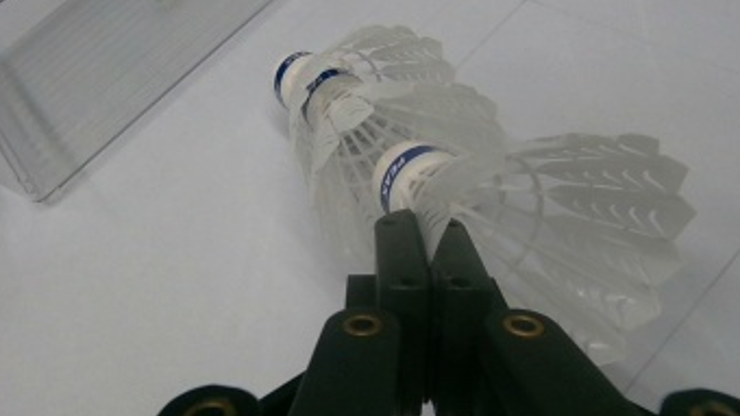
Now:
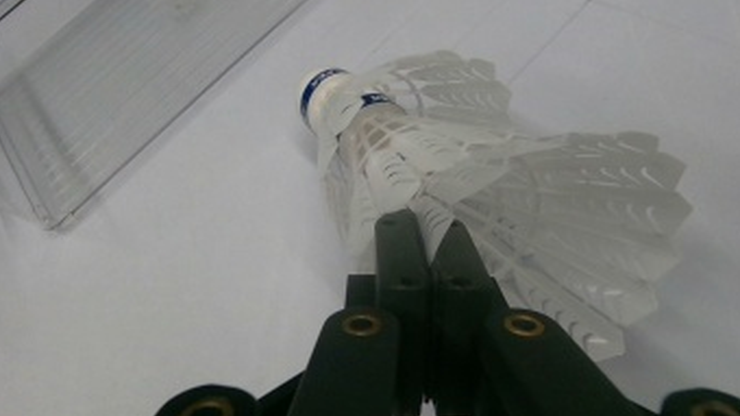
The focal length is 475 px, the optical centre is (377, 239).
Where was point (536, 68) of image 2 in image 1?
[480, 56]
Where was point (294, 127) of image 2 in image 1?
[268, 104]
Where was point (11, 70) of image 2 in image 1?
out of view
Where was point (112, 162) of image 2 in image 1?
[96, 140]
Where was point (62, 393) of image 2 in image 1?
[51, 345]
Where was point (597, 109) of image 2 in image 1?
[530, 91]
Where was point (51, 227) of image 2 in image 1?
[38, 200]
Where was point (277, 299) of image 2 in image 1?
[250, 256]
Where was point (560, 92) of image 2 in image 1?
[499, 76]
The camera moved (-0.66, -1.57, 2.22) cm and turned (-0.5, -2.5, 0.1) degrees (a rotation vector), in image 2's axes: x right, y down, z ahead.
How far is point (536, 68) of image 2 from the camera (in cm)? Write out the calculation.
In image 1: (480, 56)
Lens distortion: small
With the camera's turn undone = (480, 56) rotated by (0.5, 2.5, -0.1) degrees = (502, 49)
Parallax in x = 502 - 536 = -34 px
Pixels from centre = 502 - 377 = 125 px
Depth = (focal length * move right - pixels from centre * move ahead) / parallax = (475 * (-0.66) - 125 * 2.22) / (-34) = (-313.5 - 277.5) / (-34) = -591 / (-34) = 17.4 cm
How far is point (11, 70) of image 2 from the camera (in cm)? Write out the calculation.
In image 1: out of view, so can't triangulate
Estimated depth ~ 30.1 cm
